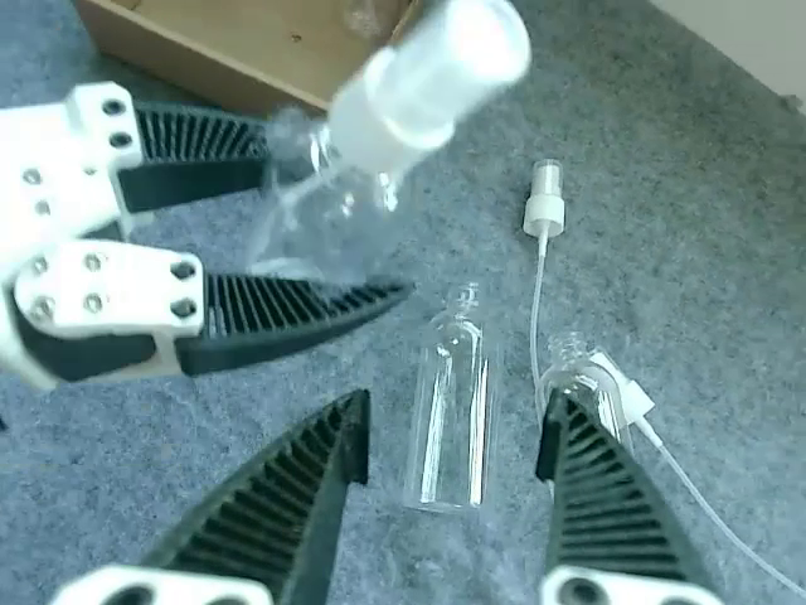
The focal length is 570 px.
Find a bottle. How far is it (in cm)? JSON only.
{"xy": [451, 446], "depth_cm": 28.4}
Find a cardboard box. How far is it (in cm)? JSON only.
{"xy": [199, 49], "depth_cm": 28.8}
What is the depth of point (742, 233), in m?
0.36
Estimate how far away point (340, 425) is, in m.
0.12
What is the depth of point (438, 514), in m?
0.27
